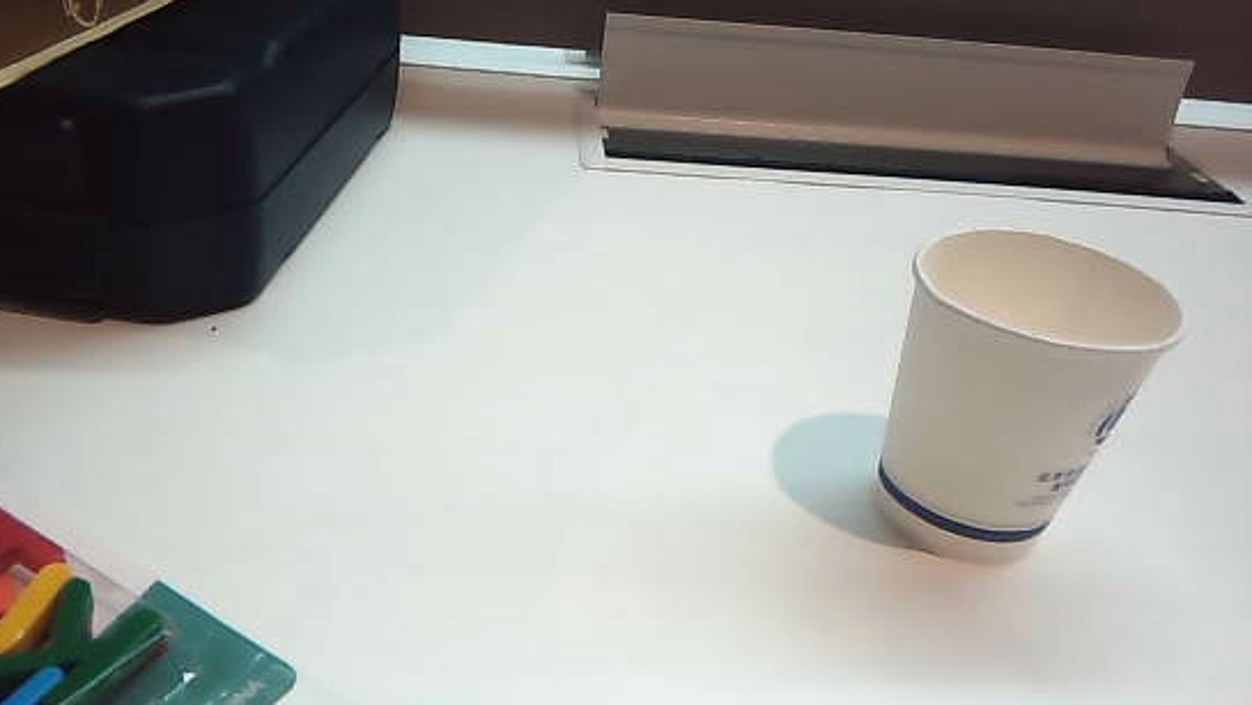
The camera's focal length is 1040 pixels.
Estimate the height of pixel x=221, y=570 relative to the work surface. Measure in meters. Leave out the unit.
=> 0.000
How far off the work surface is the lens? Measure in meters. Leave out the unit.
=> 0.214
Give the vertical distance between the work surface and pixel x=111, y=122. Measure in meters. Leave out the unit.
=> 0.080
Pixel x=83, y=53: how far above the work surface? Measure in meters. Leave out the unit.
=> 0.091
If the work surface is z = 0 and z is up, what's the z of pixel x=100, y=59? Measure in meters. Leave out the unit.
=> 0.090
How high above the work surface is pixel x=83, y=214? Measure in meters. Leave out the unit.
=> 0.046
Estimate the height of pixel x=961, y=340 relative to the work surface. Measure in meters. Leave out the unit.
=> 0.076
